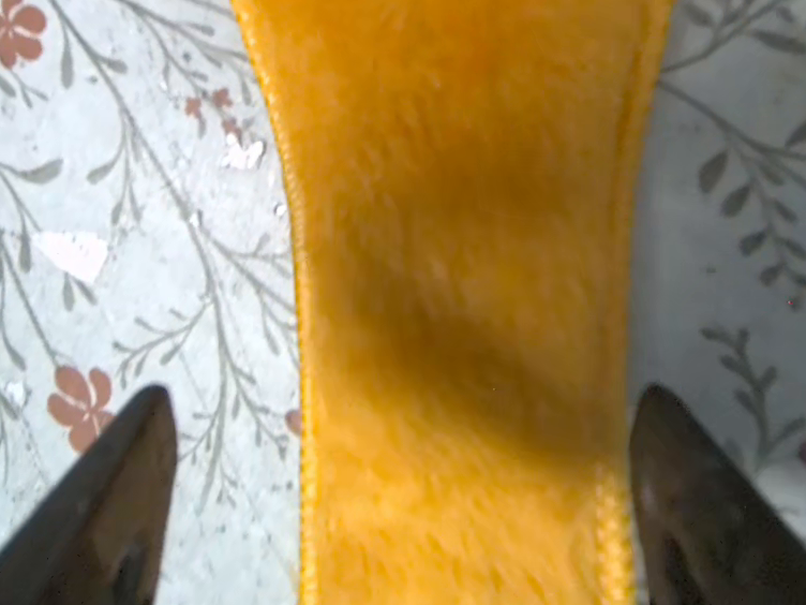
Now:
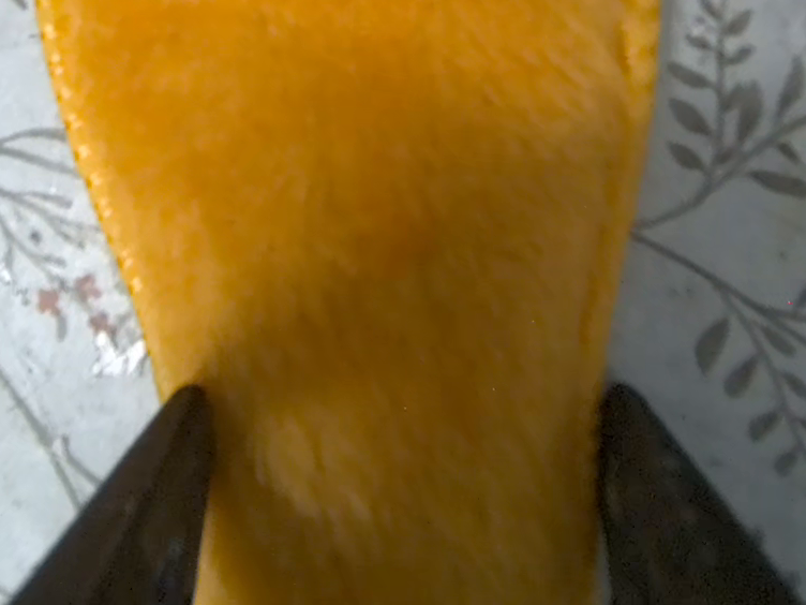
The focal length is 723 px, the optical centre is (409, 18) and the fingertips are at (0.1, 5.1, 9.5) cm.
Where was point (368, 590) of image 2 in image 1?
[442, 334]
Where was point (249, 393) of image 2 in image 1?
[355, 177]
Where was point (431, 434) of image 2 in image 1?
[494, 211]
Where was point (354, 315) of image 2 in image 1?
[438, 116]
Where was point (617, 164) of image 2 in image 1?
[649, 1]
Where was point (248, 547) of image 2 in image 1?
[350, 296]
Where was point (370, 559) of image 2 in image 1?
[444, 310]
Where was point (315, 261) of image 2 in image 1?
[409, 75]
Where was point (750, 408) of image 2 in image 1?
[743, 227]
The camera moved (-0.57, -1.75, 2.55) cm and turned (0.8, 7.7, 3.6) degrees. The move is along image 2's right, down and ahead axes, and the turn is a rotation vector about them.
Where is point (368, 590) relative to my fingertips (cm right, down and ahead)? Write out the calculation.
Same point in image 1: (442, 334)
Lens distortion: small
Corrected for the turn = (442, 334) rotated by (-0.8, -7.7, -3.6) degrees = (365, 347)
Disparity in y = 347 − 590 = -243 px
Pixels from centre = 347 − 18 = 329 px
Depth = (focal length × move down − pixels from centre × move ahead) / disparity = (723 × (-1.75) − 329 × 2.55) / (-243) = (-1265.25 − 838.95) / (-243) = -2104.2 / (-243) = 8.7 cm
Right of the camera ≈ -0.5 cm
Down from the camera ≈ 6.4 cm
From the fingertips = (right, down, depth) − fingertips = (-0.5, 6.4, 8.7) − (0.1, 5.1, 9.5) = (-0.6, 1.3, -0.8) cm
Would the fingertips close on that exact spot? yes
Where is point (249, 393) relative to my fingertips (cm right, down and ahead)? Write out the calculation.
Same point in image 1: (355, 177)
Lens distortion: small
Corrected for the turn = (355, 177) rotated by (-0.8, -7.7, -3.6) degrees = (266, 197)
Disparity in y = 197 − 393 = -196 px
Pixels from centre = 197 − 18 = 179 px
Depth = (focal length × move down − pixels from centre × move ahead) / disparity = (723 × (-1.75) − 179 × 2.55) / (-196) = (-1265.25 − 456.45) / (-196) = -1721.7 / (-196) = 8.8 cm
Right of the camera ≈ -2.0 cm
Down from the camera ≈ 4.3 cm
From the fingertips = (right, down, depth) − fingertips = (-2.0, 4.3, 8.8) − (0.1, 5.1, 9.5) = (-2.1, -0.8, -0.7) cm
Would the fingertips close on that exact spot? maybe
